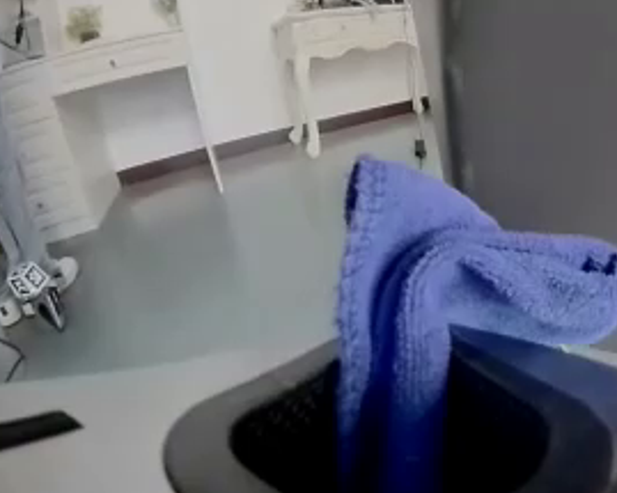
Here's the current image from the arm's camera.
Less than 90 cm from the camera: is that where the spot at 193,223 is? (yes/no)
no
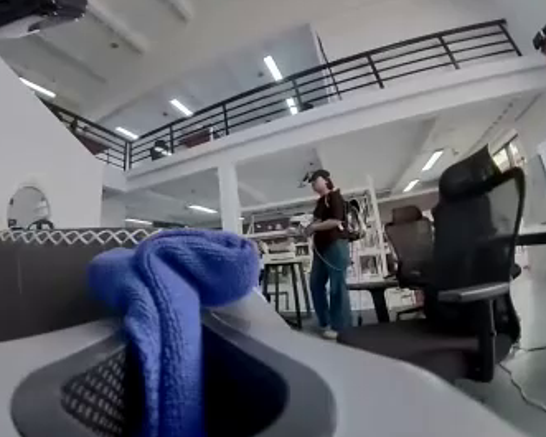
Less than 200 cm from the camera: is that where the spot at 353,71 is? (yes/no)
no
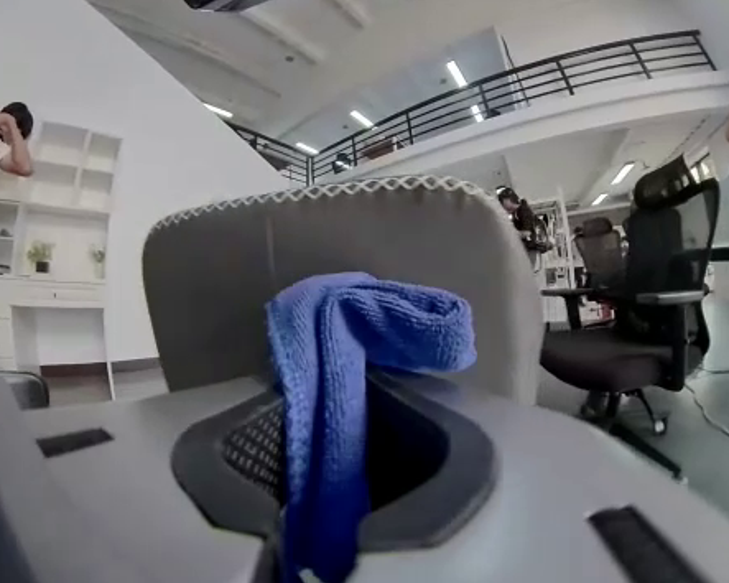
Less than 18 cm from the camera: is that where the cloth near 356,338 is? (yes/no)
yes
